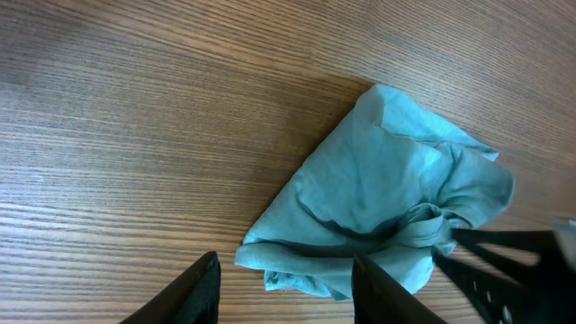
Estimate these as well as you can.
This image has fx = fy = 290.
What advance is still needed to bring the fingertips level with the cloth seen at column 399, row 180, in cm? 11.9
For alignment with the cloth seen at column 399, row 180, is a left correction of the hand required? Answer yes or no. No.
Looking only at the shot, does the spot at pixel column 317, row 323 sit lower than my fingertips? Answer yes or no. Yes.
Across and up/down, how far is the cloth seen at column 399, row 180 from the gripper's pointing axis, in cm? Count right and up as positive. 8.3, -3.5
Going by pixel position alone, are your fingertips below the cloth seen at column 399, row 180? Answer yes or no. Yes.
